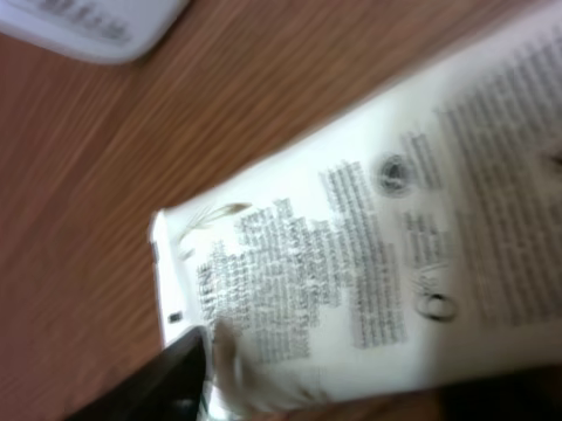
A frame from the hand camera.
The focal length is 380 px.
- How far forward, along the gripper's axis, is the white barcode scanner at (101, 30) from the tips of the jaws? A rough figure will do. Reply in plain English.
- The approach depth from the fingertips to the white barcode scanner at (101, 30) is about 8 centimeters.
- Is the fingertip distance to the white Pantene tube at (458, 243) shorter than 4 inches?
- yes
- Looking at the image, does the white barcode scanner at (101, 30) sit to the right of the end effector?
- no
